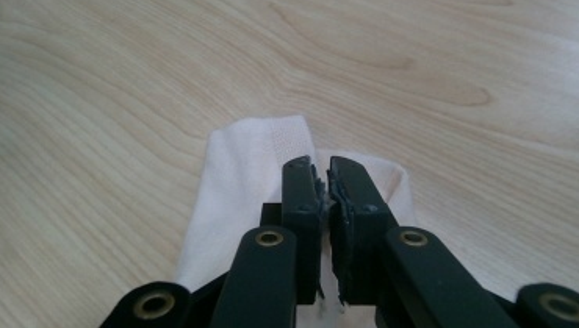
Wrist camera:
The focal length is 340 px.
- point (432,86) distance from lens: 167 millimetres
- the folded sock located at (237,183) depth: 142 millimetres
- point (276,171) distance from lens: 137 millimetres
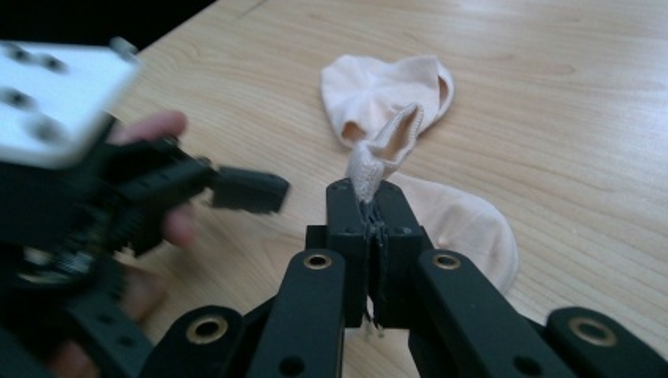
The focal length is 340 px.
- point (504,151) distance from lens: 209 millimetres
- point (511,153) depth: 208 millimetres
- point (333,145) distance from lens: 244 millimetres
